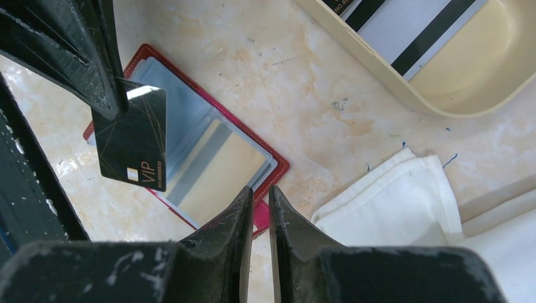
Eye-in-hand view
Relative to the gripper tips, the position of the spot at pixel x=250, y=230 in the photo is lower.
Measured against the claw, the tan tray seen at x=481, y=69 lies right.
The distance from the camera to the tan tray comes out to 8.1 inches.
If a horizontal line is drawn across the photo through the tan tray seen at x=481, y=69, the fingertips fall below it.
